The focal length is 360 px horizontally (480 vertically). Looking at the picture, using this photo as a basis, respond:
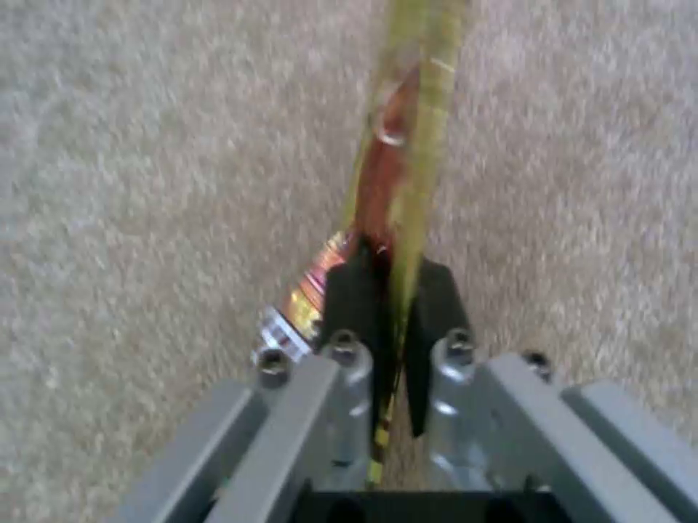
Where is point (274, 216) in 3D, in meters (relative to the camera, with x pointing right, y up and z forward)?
(-0.031, 0.015, 0.148)

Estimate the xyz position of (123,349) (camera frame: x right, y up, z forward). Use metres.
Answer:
(-0.083, -0.024, 0.130)

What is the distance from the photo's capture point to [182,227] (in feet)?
0.468

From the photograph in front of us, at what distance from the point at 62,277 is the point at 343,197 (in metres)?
0.111

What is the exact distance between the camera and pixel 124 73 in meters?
0.156

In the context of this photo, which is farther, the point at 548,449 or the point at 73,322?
the point at 73,322

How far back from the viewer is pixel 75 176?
0.143 meters

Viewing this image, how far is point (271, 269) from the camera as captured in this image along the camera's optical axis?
0.466ft

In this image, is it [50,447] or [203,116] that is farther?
[203,116]

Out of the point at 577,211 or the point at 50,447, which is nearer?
the point at 50,447

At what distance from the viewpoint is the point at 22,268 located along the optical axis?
0.436 ft

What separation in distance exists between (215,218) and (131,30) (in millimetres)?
82

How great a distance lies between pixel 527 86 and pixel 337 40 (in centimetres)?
9.6

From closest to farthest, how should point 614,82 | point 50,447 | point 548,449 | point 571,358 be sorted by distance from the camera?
point 548,449 < point 50,447 < point 571,358 < point 614,82

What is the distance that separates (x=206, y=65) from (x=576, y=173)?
0.579 ft

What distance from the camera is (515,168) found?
0.536ft

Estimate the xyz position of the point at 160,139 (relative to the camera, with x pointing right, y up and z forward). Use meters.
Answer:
(-0.081, 0.040, 0.150)

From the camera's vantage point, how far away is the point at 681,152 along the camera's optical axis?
175 millimetres

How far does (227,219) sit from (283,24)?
0.079m

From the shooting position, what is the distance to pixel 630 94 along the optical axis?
0.180 m

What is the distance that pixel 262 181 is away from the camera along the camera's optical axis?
0.493ft

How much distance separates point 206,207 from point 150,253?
0.083ft

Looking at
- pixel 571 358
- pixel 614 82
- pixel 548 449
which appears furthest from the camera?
pixel 614 82
